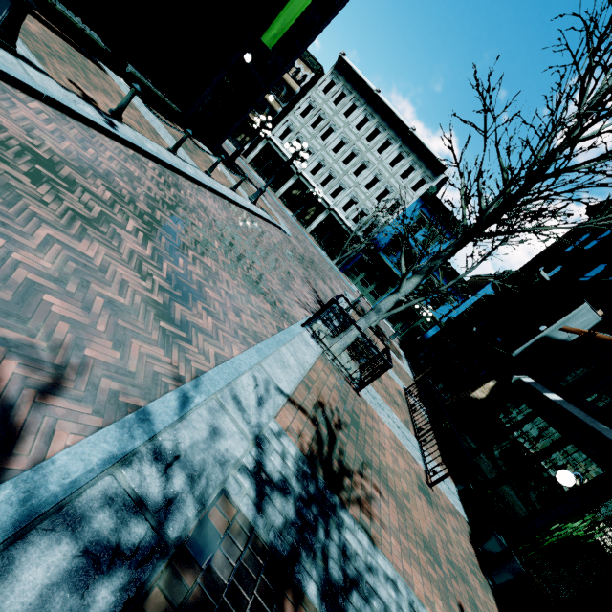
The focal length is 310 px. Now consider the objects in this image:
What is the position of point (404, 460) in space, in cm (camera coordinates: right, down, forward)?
(208, 327, 648)

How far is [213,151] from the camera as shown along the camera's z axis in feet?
55.6

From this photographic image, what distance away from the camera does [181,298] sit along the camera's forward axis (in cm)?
421

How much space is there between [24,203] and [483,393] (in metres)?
13.5

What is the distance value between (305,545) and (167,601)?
1.37 metres

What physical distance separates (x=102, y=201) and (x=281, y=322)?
12.6ft

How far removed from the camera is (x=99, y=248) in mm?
3582

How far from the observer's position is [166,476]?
2.17 m

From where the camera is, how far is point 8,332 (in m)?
2.15

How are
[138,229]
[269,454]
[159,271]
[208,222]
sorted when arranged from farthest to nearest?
[208,222] → [138,229] → [159,271] → [269,454]

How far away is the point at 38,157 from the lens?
387 cm

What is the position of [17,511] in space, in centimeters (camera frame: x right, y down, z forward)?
(-138, 98, 147)

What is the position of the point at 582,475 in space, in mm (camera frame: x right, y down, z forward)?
(6223, 3816, 6879)

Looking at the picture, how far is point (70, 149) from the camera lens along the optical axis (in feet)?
15.2

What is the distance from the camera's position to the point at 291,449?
3.55 meters

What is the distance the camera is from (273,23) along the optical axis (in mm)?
12750

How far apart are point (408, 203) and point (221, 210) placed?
81.6 ft

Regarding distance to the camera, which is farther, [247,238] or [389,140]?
[389,140]

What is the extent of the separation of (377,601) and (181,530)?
2.27 m

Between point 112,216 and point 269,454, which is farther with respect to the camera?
point 112,216

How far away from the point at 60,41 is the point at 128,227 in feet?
25.2

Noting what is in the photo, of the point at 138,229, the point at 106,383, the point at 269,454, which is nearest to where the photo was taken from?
the point at 106,383

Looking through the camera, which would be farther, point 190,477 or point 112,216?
point 112,216
